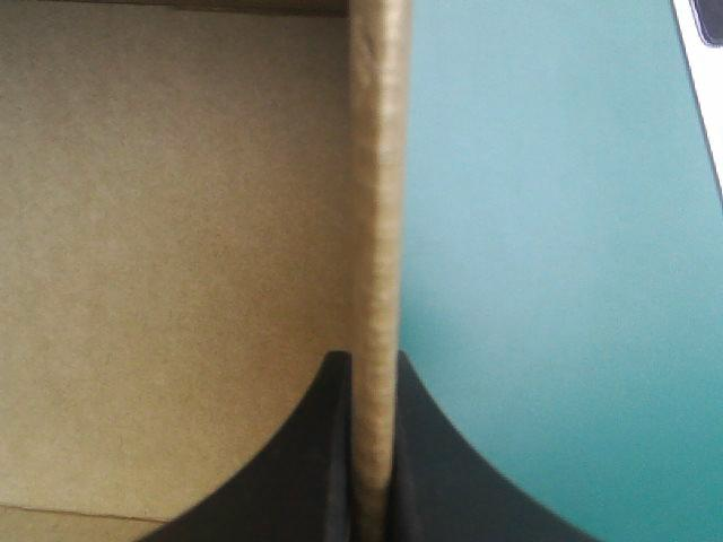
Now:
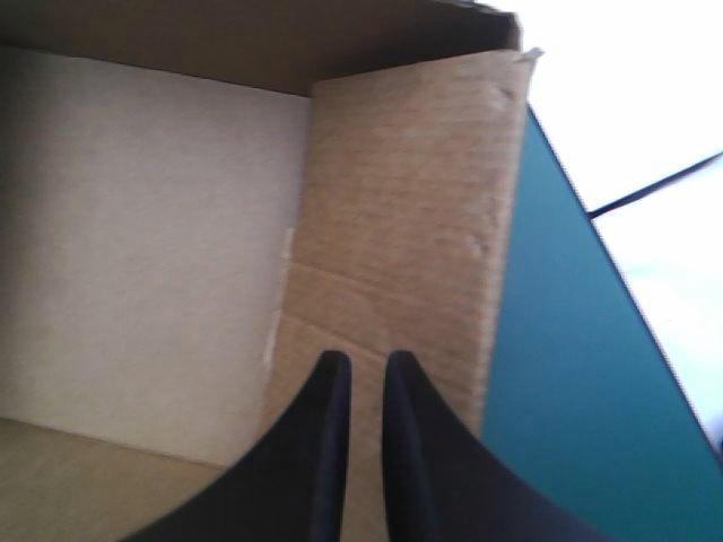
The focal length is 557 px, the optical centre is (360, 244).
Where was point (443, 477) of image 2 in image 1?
on the gripper
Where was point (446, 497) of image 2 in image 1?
on the gripper
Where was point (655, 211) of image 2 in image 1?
out of view
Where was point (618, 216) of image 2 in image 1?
out of view
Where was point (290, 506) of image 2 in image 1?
on the gripper
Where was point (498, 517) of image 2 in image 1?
on the gripper
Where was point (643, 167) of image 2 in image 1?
out of view
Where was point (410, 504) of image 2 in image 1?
on the gripper
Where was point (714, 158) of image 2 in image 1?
out of view
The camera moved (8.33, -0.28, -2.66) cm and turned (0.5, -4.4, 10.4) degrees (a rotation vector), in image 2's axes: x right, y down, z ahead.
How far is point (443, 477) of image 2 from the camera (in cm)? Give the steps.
Match in image 1: it moves with the camera, so can't triangulate
Depth: about 7.4 cm
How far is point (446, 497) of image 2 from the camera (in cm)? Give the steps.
Match in image 1: it moves with the camera, so can't triangulate
Depth: about 6.8 cm
